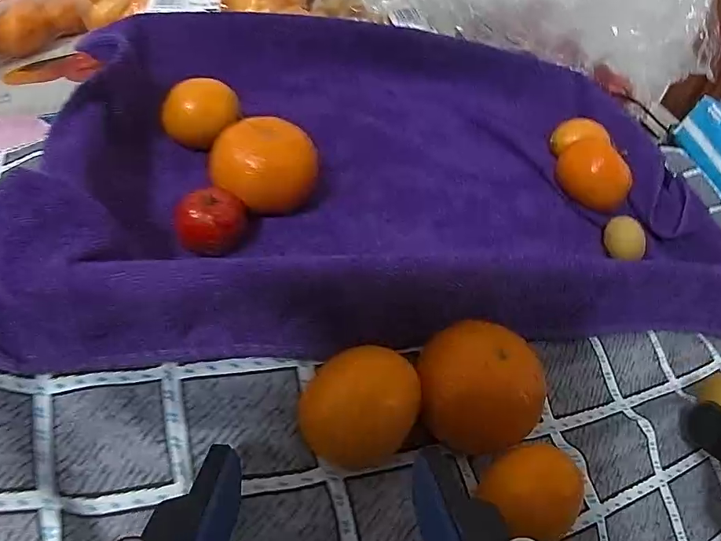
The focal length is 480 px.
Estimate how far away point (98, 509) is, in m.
0.115
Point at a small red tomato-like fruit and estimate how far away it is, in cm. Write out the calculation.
Location: (209, 216)
Endpoints: (174, 221), (247, 221)
Size in pixels = 247 - 174 = 73 px
Real size ~ 2.5 cm
Depth = focal length * real size / size in pixels = 480 * 2.5 / 73 = 16.4 cm
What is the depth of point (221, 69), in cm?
23.7
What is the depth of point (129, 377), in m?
0.139
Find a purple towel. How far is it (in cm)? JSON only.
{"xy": [436, 216], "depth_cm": 20.5}
